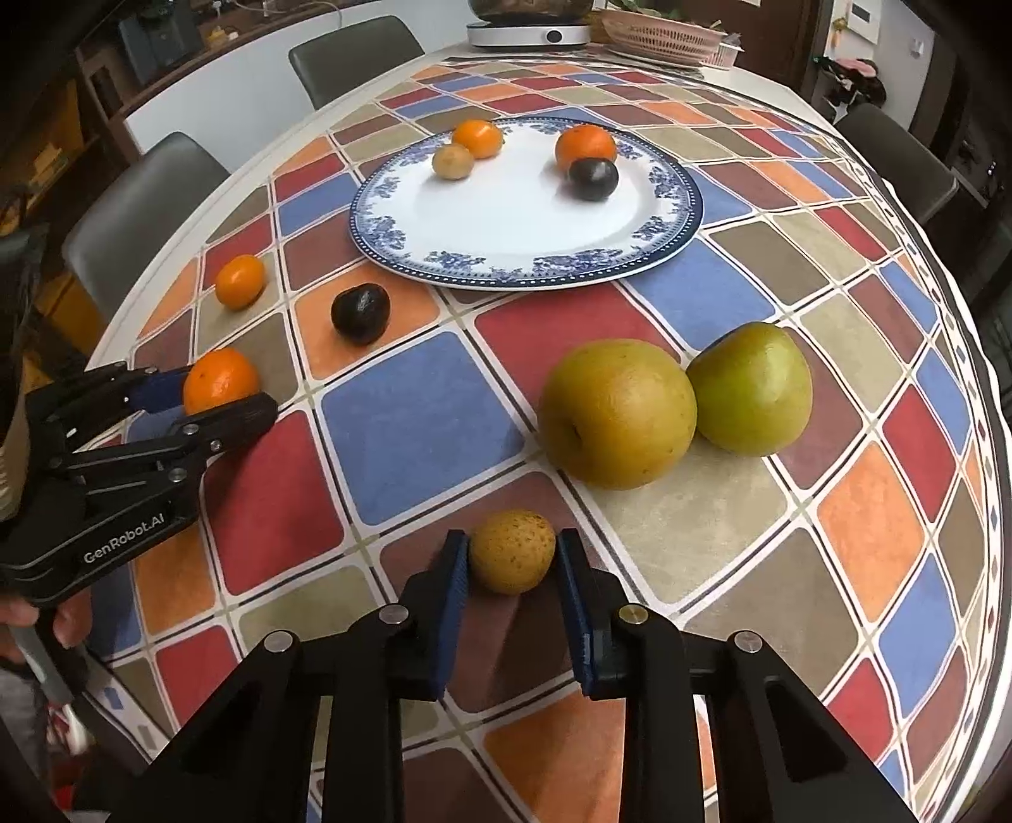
Operator: Before the grasp: does the small speckled brown fruit @ (x=514, y=544) fit within a 5.2 centimeters grip aperture?
Robot: Yep
Operator: Which one is more distant from the lens: the small orange @ (x=581, y=141) or the small speckled brown fruit @ (x=514, y=544)?
Robot: small orange
Operator: How far off is the small speckled brown fruit @ (x=514, y=544) from the small orange @ (x=581, y=141) in cm? A rough figure will do. Digits only.
Robot: 23
